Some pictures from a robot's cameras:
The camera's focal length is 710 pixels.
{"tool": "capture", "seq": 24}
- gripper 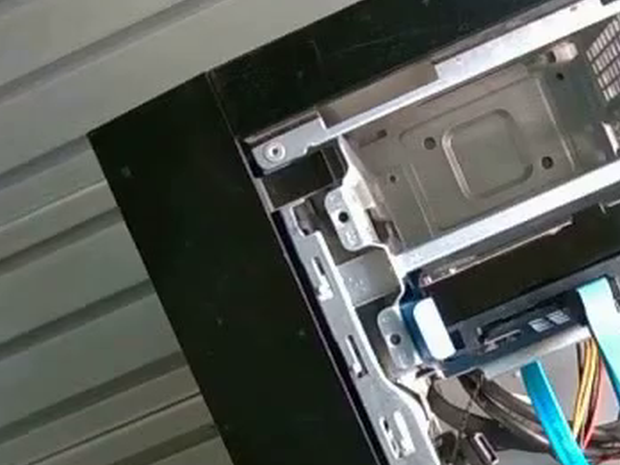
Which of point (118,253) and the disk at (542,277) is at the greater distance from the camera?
point (118,253)
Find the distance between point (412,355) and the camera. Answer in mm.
187
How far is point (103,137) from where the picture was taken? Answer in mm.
186
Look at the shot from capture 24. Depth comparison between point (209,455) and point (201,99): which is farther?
point (209,455)
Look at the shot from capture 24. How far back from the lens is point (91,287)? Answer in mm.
374
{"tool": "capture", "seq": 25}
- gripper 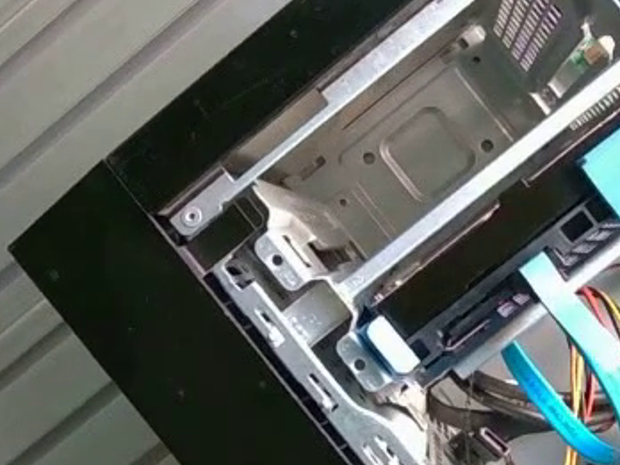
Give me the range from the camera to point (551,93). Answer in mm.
306
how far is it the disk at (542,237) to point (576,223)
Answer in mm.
10
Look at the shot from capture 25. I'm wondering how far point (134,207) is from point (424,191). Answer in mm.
186
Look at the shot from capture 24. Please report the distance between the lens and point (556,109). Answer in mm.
328
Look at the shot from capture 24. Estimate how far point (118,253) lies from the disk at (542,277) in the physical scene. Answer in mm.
245
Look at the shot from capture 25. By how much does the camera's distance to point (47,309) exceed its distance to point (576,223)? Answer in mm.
193
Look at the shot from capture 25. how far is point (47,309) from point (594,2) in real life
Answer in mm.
298
